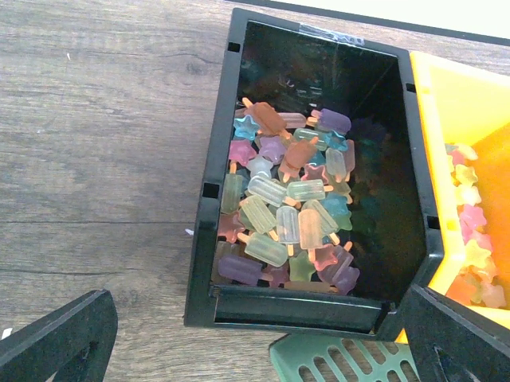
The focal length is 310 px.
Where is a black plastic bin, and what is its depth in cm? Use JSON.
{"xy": [362, 79], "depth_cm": 21.7}
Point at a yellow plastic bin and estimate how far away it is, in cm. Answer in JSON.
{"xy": [463, 99], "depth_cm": 22.6}
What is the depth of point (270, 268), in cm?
20.0
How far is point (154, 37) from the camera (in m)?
0.269
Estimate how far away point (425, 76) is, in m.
0.193
